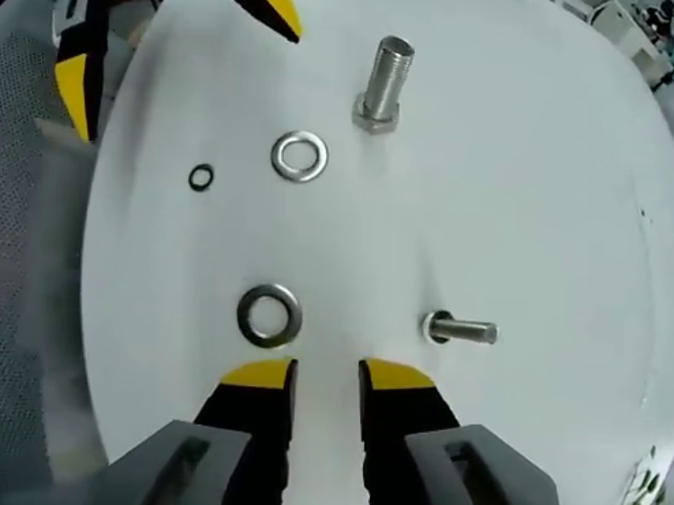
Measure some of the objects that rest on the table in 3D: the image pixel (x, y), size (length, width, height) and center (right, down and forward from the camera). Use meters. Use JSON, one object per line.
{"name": "silver metal bolt", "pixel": [438, 328], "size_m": [0.019, 0.015, 0.060], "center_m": [0.059, 0.039, 0.132]}
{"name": "silver metal bolt", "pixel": [377, 111], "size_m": [0.026, 0.023, 0.066], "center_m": [0.028, -0.091, 0.148]}

